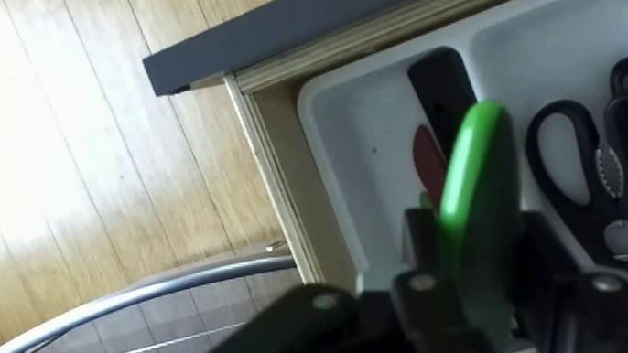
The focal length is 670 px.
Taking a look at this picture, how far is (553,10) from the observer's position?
0.341m

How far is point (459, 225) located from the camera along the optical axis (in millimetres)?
149

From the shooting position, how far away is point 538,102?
0.357 m

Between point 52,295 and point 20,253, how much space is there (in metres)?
0.127

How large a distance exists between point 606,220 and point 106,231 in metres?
1.336

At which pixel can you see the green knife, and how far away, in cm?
[478,178], 15.1 cm

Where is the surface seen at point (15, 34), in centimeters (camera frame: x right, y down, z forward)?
(-64.4, -30.8, 149.6)

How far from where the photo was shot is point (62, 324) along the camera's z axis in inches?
37.32

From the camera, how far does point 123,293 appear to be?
2.976 feet

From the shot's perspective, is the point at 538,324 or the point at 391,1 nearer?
the point at 538,324

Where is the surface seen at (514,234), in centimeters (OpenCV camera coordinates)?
(4.9, 1.4, 16.0)

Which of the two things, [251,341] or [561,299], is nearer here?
[251,341]

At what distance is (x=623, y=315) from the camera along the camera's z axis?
0.115 m

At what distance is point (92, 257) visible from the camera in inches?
61.67

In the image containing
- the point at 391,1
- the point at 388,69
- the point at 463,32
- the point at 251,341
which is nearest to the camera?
the point at 251,341

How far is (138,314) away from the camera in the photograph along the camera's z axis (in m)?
1.537

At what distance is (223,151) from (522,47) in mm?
1051

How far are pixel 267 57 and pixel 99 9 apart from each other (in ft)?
3.899
